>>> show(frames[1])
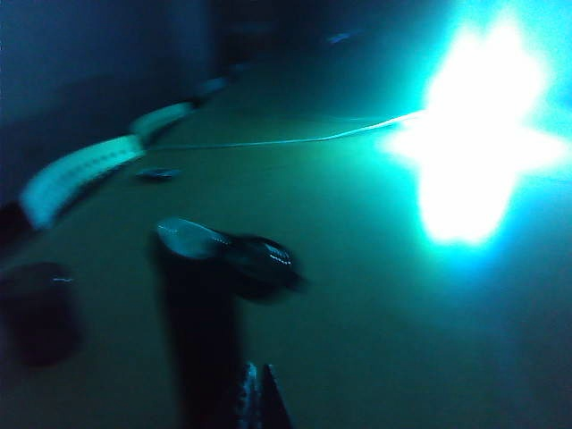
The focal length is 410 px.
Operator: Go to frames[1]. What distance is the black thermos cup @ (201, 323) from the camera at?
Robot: 31.4 centimeters
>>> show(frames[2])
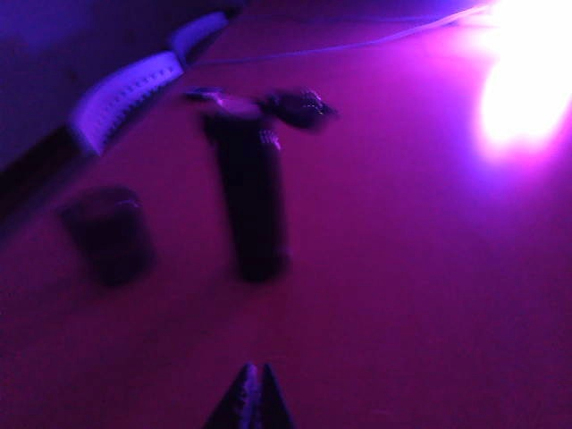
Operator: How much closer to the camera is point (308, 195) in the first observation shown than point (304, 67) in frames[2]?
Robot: 21.2 centimeters
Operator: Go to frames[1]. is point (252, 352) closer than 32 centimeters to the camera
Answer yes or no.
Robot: no
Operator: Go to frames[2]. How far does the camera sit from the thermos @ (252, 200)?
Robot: 40.6 centimeters
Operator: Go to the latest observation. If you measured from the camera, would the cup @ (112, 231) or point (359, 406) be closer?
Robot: point (359, 406)
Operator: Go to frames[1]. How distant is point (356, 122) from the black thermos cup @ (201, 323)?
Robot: 132.0 centimeters
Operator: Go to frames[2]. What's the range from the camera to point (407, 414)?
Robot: 32.7 centimeters
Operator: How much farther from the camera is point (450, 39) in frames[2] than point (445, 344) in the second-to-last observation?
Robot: 68.9 centimeters
